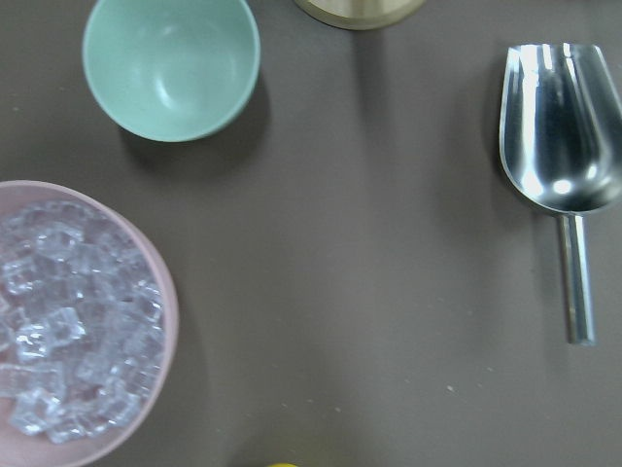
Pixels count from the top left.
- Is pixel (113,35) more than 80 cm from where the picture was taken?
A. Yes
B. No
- B
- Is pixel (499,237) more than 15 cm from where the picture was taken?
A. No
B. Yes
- B
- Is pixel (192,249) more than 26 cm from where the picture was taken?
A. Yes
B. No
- A
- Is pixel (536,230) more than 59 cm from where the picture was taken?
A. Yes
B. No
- B
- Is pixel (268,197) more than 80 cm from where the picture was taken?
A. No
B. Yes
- A
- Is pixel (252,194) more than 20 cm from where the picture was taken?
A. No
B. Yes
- B
